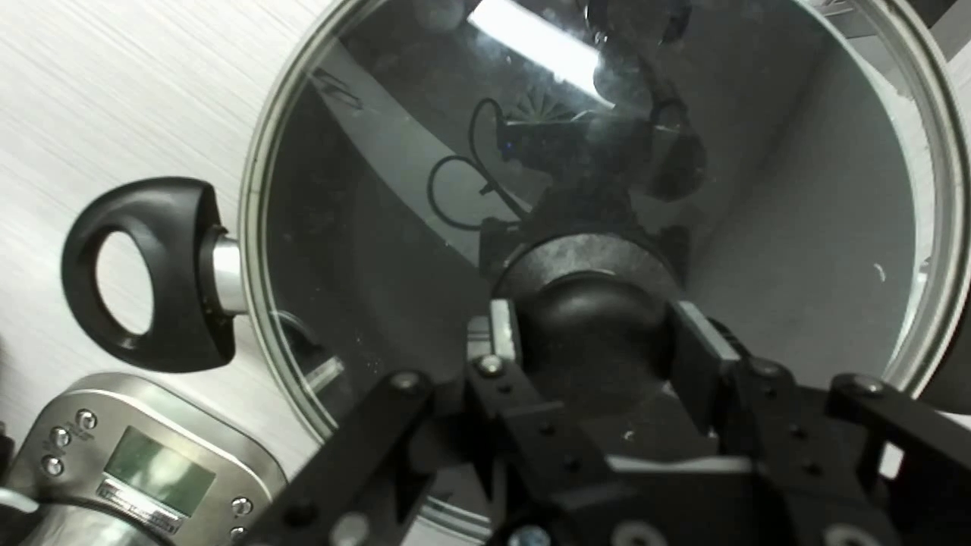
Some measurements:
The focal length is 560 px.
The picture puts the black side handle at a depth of 214 millimeters.
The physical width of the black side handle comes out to 70 millimeters.
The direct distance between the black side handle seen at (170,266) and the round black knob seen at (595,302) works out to 164 millimeters.
